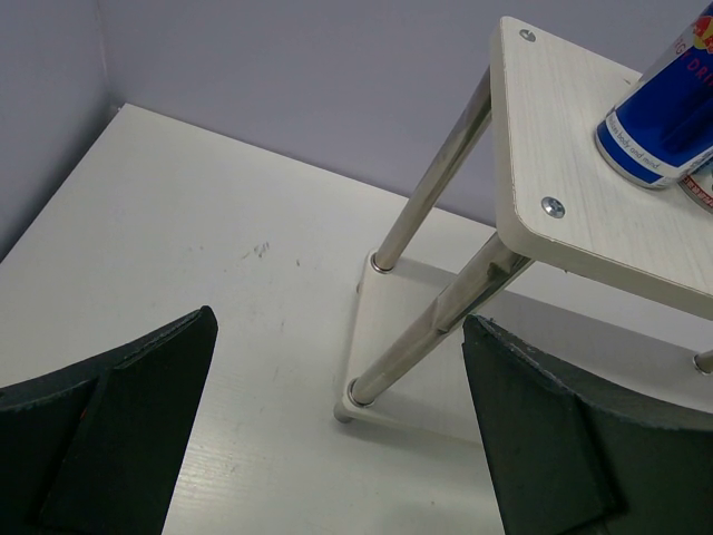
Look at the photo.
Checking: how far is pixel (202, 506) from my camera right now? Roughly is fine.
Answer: 388 mm.
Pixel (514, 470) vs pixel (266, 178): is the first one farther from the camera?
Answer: No.
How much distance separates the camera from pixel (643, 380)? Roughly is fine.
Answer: 537 mm.
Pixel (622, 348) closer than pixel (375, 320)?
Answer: No.
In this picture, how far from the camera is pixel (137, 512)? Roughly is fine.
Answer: 100 mm.
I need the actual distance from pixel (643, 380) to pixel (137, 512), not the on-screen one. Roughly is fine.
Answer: 605 mm.
